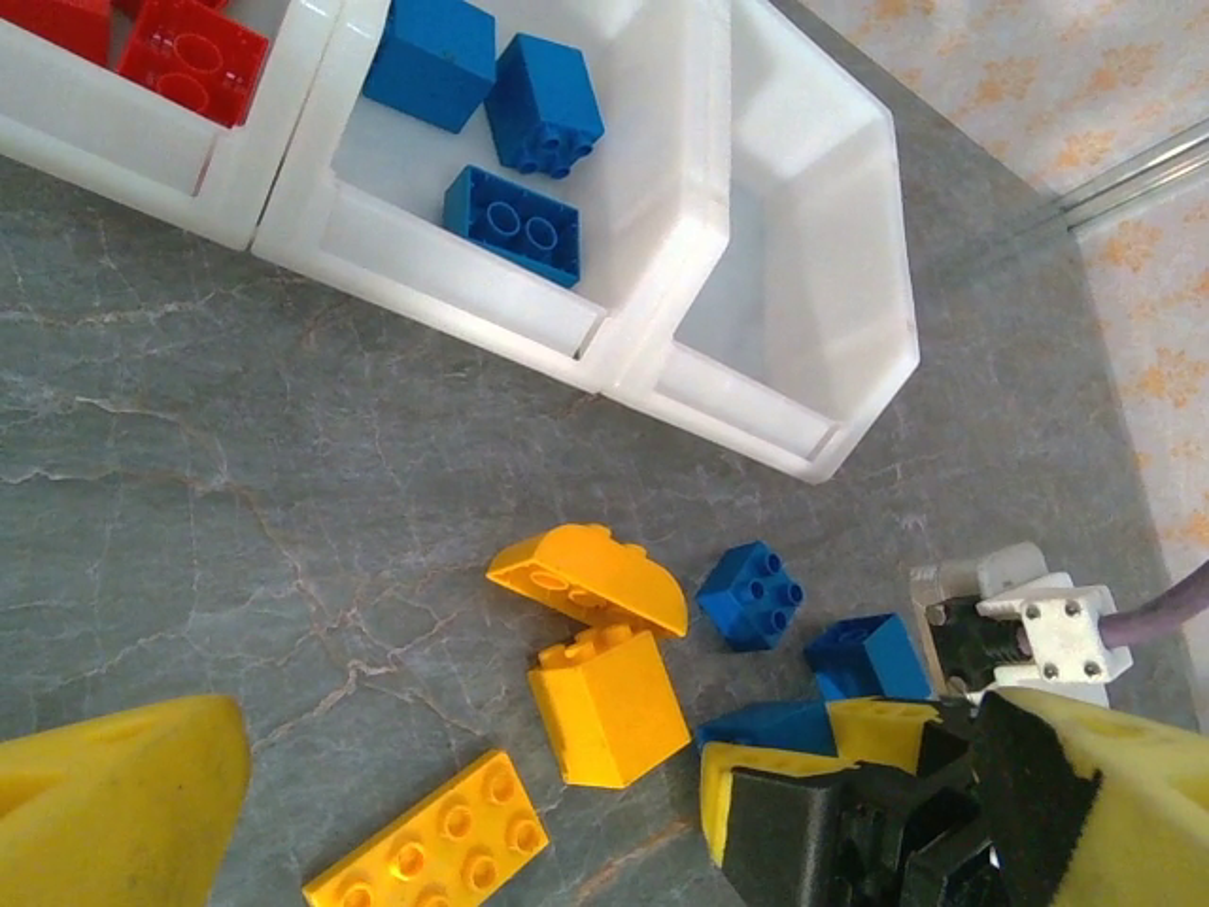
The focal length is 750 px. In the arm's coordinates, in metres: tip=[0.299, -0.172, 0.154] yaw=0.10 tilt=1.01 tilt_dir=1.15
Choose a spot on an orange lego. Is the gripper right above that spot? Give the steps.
Orange lego: pixel (601, 581)
Where the gripper would land: (283, 741)
Error right in the picture ≈ 0.081 m
Error up in the picture ≈ 0.048 m
Picture right, in the arm's axes = (cos(yaw), sin(yaw)) = (cos(0.10), sin(0.10)) = (0.995, 0.100)
Picture up, in the arm's axes = (-sin(yaw), cos(yaw)) = (-0.100, 0.995)
Move = error right × picture right + error up × picture up = 0.081 × (0.995, 0.100) + 0.048 × (-0.100, 0.995) = (0.076, 0.056) m
Target = tip + move = (0.299, -0.172) + (0.076, 0.056) = (0.375, -0.116) m
Length of the move = √(0.076² + 0.056²) = 0.094 m
Lined up (within 0.02 m)? 0.094 ≥ 0.02, so no
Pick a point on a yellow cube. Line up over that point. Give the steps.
Yellow cube: pixel (601, 688)
Where the gripper would land: (283, 741)
Error right in the picture ≈ 0.082 m
Error up in the picture ≈ 0.015 m
Picture right, in the arm's axes = (cos(yaw), sin(yaw)) = (cos(0.10), sin(0.10)) = (0.995, 0.100)
Picture up, in the arm's axes = (-sin(yaw), cos(yaw)) = (-0.100, 0.995)
Move = error right × picture right + error up × picture up = 0.082 × (0.995, 0.100) + 0.015 × (-0.100, 0.995) = (0.080, 0.023) m
Target = tip + move = (0.299, -0.172) + (0.080, 0.023) = (0.379, -0.149) m
Length of the move = √(0.080² + 0.023²) = 0.083 m
Already lined up (within 0.02 m)? 0.083 ≥ 0.02, so no
